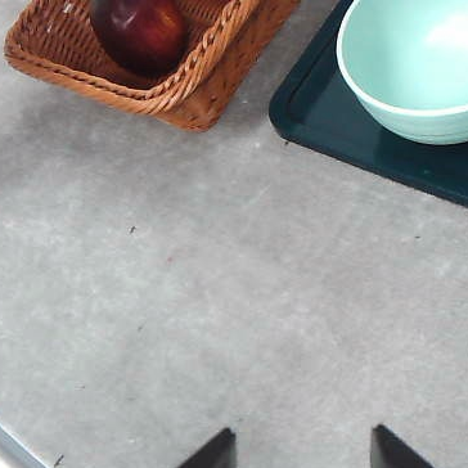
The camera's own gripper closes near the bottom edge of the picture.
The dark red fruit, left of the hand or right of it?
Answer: Left.
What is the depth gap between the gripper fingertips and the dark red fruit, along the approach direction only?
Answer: 34.7 cm.
